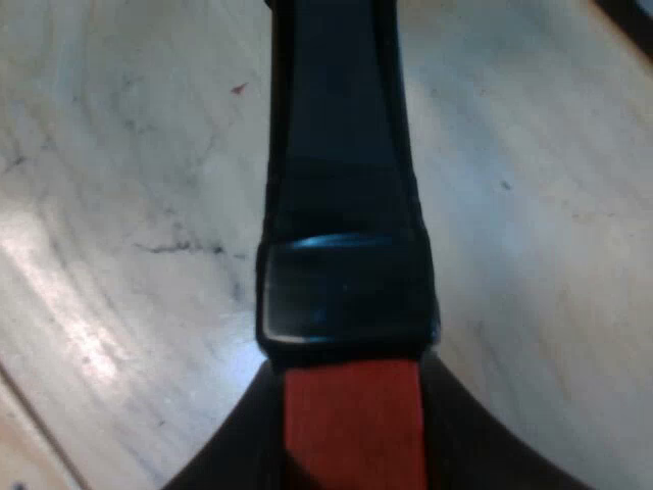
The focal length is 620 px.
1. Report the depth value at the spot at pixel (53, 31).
9.3 in
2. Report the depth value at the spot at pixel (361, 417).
3.4 in
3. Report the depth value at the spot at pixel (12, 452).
8.2 in
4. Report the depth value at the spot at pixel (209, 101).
9.1 in
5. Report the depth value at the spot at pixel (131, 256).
8.7 in
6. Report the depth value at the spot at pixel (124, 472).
8.2 in
